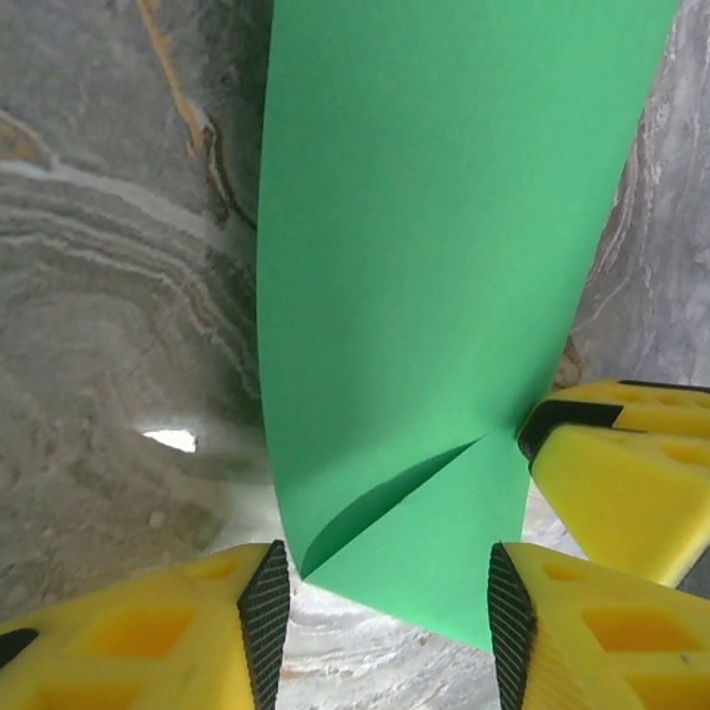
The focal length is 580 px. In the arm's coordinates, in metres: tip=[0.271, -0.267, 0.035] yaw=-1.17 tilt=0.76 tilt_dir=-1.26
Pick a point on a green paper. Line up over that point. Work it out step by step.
Green paper: pixel (450, 139)
Where the gripper would land: (316, 512)
Error right in the picture ≈ 0.030 m
Error up in the picture ≈ 0.061 m
Picture right, in the arm's axes = (cos(yaw), sin(yaw)) = (cos(-1.17), sin(-1.17)) = (0.390, -0.921)
Picture up, in the arm's axes = (-sin(yaw), cos(yaw)) = (0.921, 0.390)
Move = error right × picture right + error up × picture up = 0.030 × (0.390, -0.921) + 0.061 × (0.921, 0.390) = (0.068, -0.004) m
Target = tip + move = (0.271, -0.267) + (0.068, -0.004) = (0.339, -0.271) m
Length of the move = √(0.068² + (-0.004)²) = 0.068 m
Lined up before moving (within 0.02 m)? 0.068 ≥ 0.02, so no
